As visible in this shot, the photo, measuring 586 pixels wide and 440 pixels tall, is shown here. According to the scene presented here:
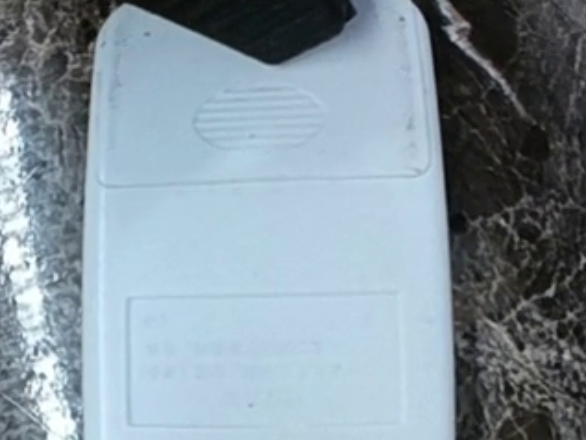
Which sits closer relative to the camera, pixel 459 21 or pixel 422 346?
pixel 422 346

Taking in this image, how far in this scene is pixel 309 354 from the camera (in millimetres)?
84

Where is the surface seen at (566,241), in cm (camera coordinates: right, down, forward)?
(4.7, 0.3, 10.3)

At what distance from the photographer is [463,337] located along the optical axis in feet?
0.331

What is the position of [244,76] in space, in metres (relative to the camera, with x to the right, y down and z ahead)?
(-0.007, -0.021, 0.093)

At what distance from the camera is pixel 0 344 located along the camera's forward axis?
10.3 centimetres

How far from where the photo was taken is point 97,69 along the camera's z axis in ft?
0.313

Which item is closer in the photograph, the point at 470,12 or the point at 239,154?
the point at 239,154

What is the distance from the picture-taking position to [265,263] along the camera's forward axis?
0.087 meters

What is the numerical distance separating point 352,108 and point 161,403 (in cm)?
5.0

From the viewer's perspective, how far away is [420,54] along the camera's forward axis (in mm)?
95

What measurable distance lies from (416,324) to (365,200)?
1.9 centimetres

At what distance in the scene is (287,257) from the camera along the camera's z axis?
8.7cm

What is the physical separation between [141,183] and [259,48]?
26 millimetres

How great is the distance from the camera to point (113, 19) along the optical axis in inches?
3.81

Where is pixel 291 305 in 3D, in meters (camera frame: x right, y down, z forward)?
(0.000, 0.012, 0.086)

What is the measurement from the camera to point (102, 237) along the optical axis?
88 millimetres

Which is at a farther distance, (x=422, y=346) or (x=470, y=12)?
(x=470, y=12)

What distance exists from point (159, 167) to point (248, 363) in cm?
3.1

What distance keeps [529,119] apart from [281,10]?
5.1 cm
